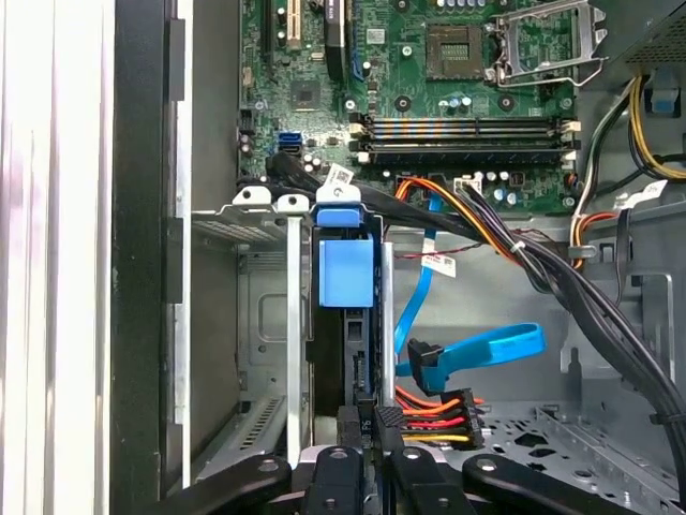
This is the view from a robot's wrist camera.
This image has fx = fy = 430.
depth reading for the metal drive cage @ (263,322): 12.7 in.
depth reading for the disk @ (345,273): 6.5 in.
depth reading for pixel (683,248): 8.2 in.
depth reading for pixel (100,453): 12.9 in.
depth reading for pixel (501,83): 12.0 in.
